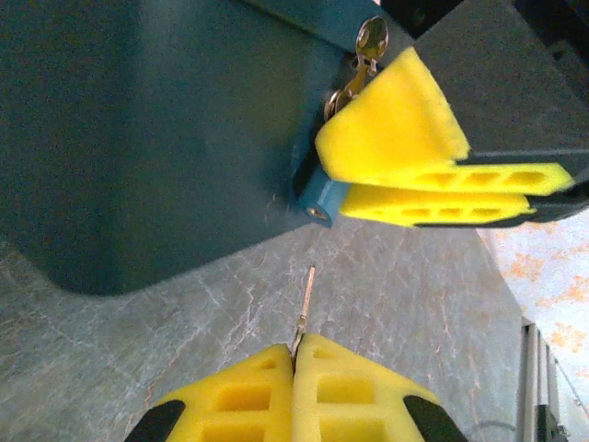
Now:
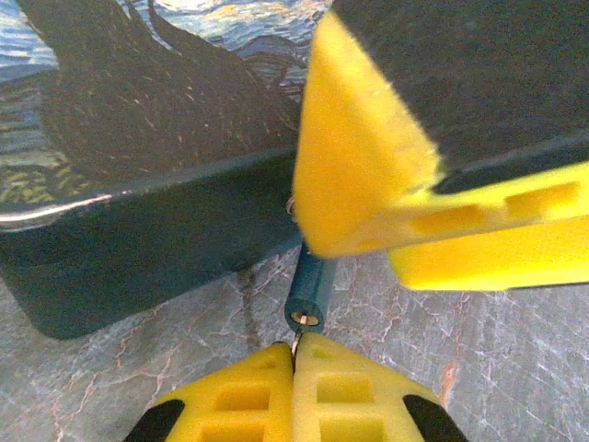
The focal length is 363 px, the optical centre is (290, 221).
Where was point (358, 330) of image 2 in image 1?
hidden
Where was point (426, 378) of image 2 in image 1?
hidden
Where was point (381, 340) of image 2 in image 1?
hidden
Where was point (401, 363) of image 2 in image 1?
hidden
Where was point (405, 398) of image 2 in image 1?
on the gripper
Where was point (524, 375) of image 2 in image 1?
hidden
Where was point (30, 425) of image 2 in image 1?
out of view
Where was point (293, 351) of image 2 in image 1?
on the gripper
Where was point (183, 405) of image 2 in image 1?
on the gripper
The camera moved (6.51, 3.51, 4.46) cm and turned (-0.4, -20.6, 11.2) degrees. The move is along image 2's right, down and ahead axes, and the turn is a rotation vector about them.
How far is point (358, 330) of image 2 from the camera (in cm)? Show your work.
In image 1: hidden, so can't triangulate
Depth ≈ 14.7 cm
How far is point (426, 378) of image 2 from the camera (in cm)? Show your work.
In image 1: hidden, so can't triangulate
Depth ≈ 14.7 cm
